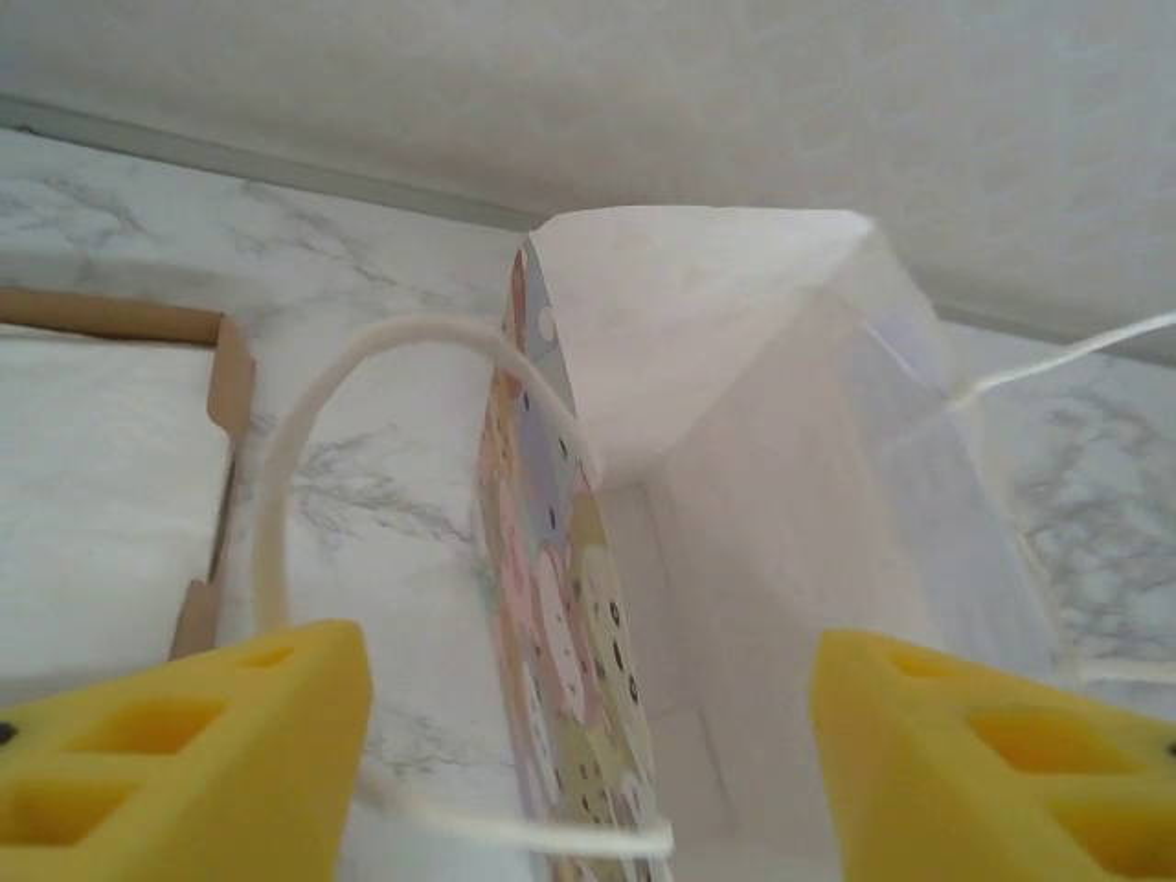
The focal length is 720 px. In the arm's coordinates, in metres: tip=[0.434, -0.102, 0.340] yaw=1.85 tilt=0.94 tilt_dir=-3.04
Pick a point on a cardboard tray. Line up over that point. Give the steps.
Cardboard tray: pixel (50, 311)
Going straight down, the gripper lands at: (456, 724)
Offset right in the picture: about -0.236 m
Offset up in the picture: about 0.202 m
Picture right, in the arm's axes = (cos(yaw), sin(yaw)) = (cos(1.85), sin(1.85)) = (-0.276, 0.961)
Picture up, in the arm's axes = (-sin(yaw), cos(yaw)) = (-0.961, -0.276)
Move = offset right * picture right + offset up * picture up = -0.236 * (-0.276, 0.961) + 0.202 * (-0.961, -0.276) = (-0.129, -0.283) m
New position = tip + move = (0.434, -0.102) + (-0.129, -0.283) = (0.305, -0.385) m
Distance to move = sqrt((-0.129)^2 + (-0.283)^2) = 0.311 m
Lined up before the move (within 0.02 m)? 0.311 >= 0.02, so no
